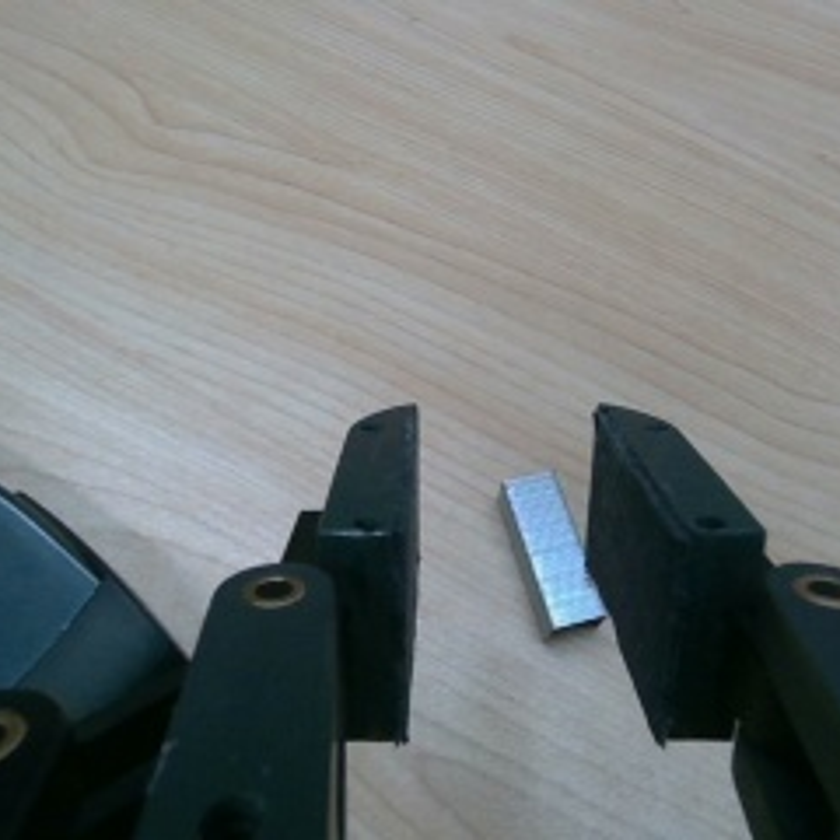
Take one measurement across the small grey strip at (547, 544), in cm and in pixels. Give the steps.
Real span ~ 3.4 cm
Endpoints: (525, 476), (574, 625)
Apparent span = sqrt((574 - 525)**2 + (625 - 476)**2) = 157 px
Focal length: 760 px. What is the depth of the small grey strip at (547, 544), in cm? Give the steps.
Distance from the camera = focal length * real span / apparent span = 760 * 3.4 / 157 = 16.5 cm
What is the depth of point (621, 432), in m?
0.10
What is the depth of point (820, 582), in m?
0.07
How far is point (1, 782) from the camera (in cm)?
5.2
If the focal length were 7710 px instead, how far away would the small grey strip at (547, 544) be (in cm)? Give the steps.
Distance from the camera = focal length * real span / apparent span = 7710 * 3.4 / 157 = 167.0 cm
